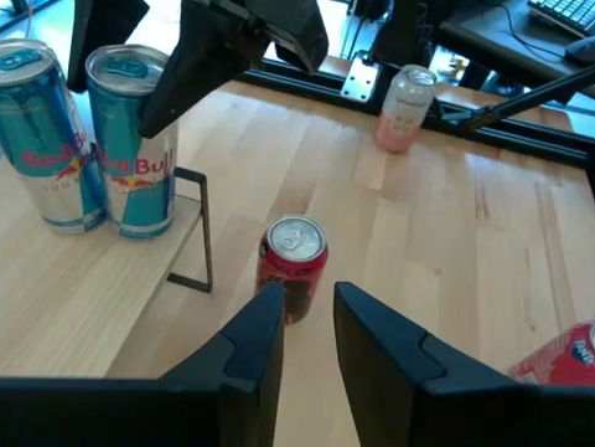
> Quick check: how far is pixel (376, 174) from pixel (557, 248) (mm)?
Approximately 271 mm
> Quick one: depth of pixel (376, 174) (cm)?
Approximately 63.2 cm
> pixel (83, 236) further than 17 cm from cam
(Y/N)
Y
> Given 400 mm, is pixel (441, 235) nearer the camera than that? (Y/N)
N
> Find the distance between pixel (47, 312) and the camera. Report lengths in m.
Approximately 0.265 m
